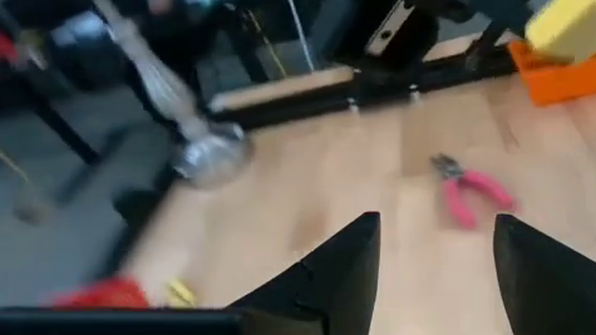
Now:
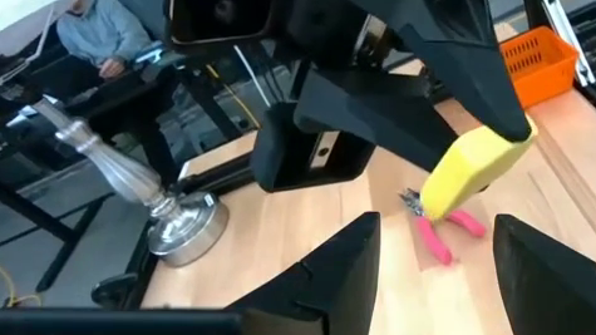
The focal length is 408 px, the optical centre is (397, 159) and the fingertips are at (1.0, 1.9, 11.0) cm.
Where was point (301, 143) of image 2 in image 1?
[376, 12]
